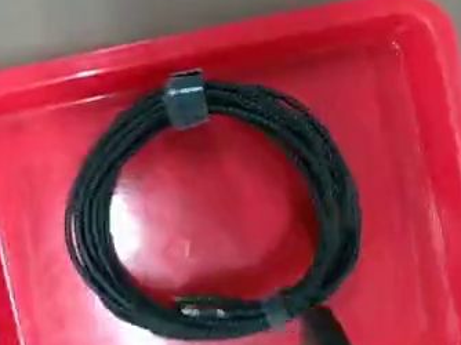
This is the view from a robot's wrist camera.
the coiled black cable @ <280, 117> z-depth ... 326 millimeters
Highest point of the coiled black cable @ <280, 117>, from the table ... 32 millimeters
